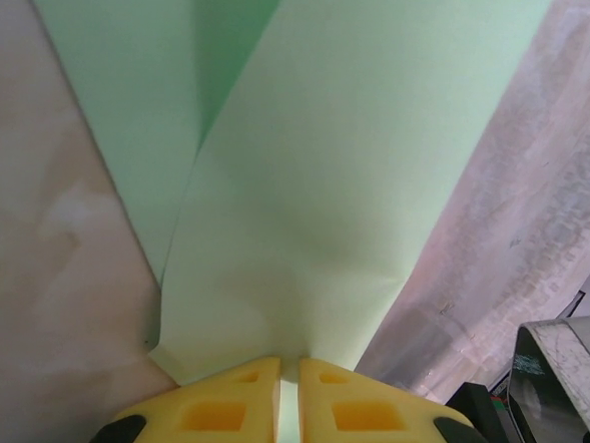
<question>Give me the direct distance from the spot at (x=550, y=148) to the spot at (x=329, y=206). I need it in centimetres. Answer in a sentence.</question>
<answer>The estimated distance from the spot at (x=329, y=206) to the spot at (x=550, y=148) is 12.7 centimetres.</answer>
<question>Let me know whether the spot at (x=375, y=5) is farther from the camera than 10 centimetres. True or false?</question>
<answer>False.</answer>
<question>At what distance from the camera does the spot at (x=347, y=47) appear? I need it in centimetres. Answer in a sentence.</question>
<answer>Relative to the camera, the spot at (x=347, y=47) sits at a depth of 6.5 centimetres.</answer>
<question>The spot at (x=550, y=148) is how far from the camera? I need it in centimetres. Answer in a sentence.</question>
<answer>The spot at (x=550, y=148) has a depth from the camera of 16.0 centimetres.</answer>
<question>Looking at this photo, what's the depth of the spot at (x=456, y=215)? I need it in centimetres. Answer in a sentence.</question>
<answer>The z-distance from the camera to the spot at (x=456, y=215) is 12.7 centimetres.</answer>
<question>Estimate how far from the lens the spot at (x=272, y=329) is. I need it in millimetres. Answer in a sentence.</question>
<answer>Measured from the camera, the spot at (x=272, y=329) is 87 millimetres away.</answer>
